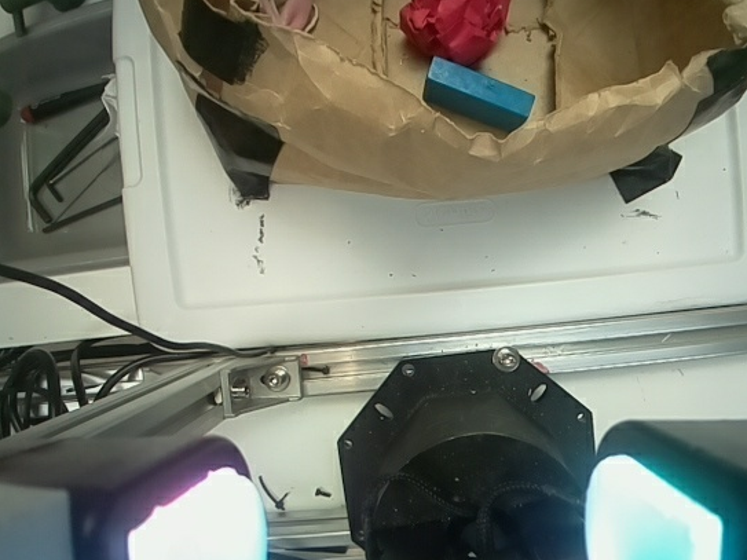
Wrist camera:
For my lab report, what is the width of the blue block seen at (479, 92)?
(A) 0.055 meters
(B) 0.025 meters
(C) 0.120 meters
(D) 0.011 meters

(B)

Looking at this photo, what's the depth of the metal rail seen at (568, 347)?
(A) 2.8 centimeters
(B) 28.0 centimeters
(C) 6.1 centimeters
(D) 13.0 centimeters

(B)

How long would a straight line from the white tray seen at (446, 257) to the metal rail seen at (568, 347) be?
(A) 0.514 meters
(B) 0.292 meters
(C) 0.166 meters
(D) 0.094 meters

(D)

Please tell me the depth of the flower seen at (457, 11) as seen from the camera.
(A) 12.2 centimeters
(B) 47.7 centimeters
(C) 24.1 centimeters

(C)

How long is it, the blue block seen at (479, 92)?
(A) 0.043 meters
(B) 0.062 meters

(B)

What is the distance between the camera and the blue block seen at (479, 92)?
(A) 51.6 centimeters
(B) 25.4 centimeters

(B)

